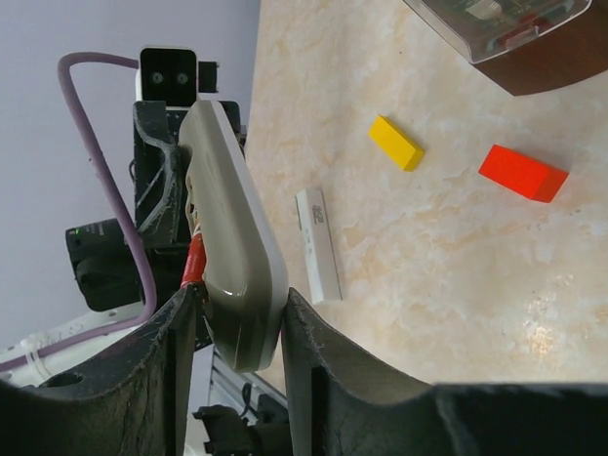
> Which one, the yellow block at (395, 142) or the remote, is not the leftmost of the two?
The yellow block
> With +z pointing forward from the camera, does the remote have the greater z coordinate compared with the yellow block at (395, 142)?
No
> With y measured downward from the top of the image, whose center has the higher y number, the white bar or the yellow block at (395, 142)?
The white bar
> In a depth map coloured red for near and blue for far, would the white bar be bluer than the remote?
Yes
> If the gripper's shell got scuffed by the white bar, which side, left or right in the camera's view, would the scuff most likely be on?
Right
> Scanning the photo bottom row first and moving up, which gets encountered earlier, the remote or the yellow block at (395, 142)?
The remote
